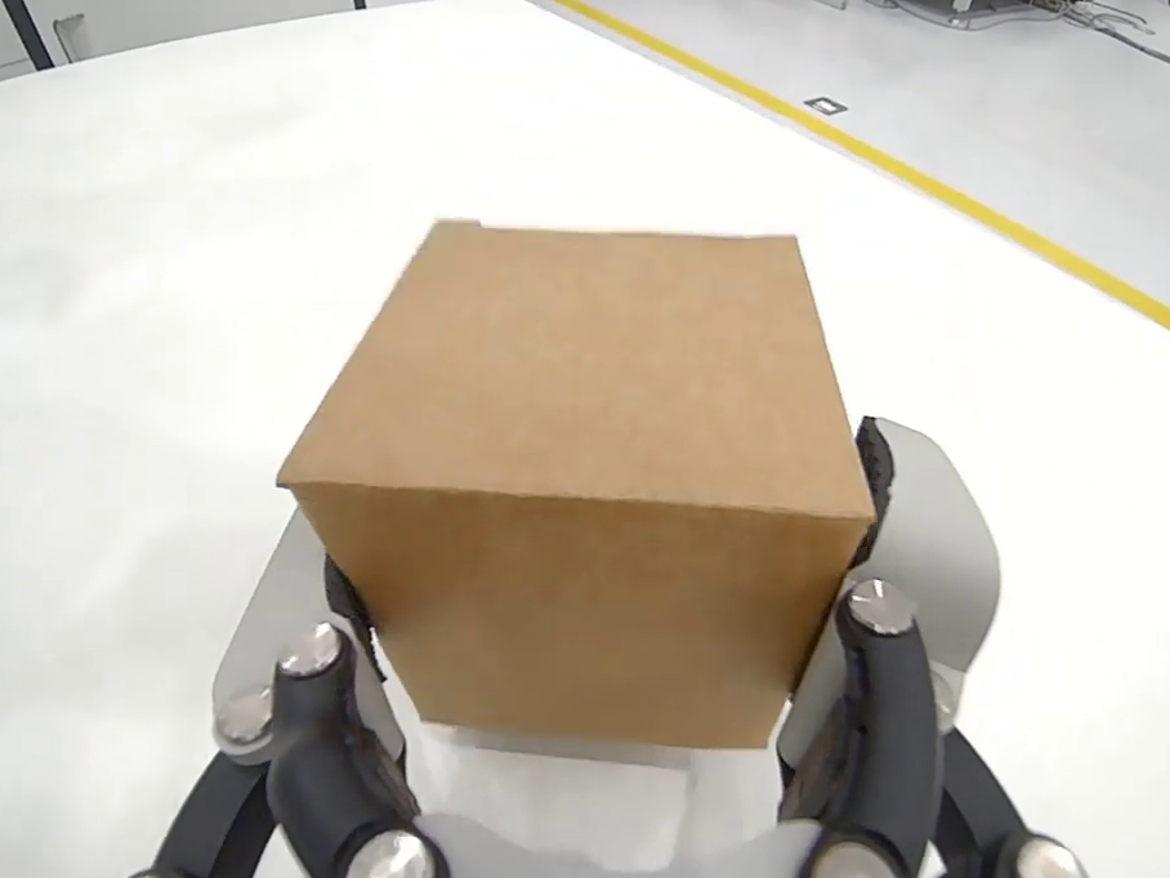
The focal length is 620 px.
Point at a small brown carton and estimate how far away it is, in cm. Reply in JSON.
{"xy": [584, 451], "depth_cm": 8.5}
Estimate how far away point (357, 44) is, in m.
0.463
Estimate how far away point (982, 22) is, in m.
2.964
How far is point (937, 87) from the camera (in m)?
2.360
